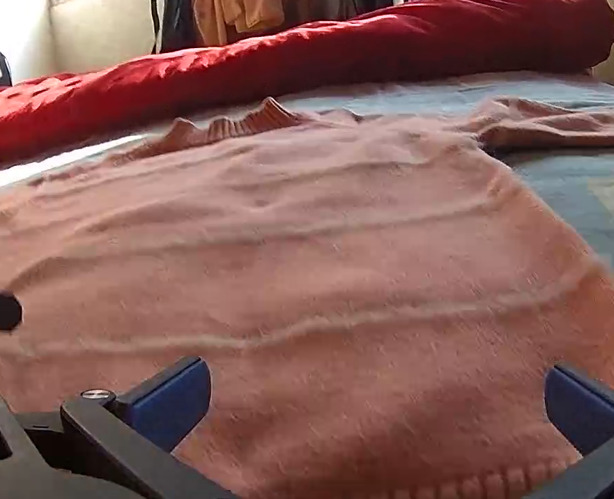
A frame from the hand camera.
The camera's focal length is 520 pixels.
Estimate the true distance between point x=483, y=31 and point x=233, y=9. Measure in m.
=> That's roughly 1.333 m.
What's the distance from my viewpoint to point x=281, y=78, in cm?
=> About 84.6 cm.
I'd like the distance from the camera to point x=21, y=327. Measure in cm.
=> The depth is 22.2 cm.
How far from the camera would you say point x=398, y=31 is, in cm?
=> Somewhere near 81.0 cm.
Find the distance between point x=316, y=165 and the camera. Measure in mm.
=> 358 mm or so.
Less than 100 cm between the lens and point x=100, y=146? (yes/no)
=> Yes.
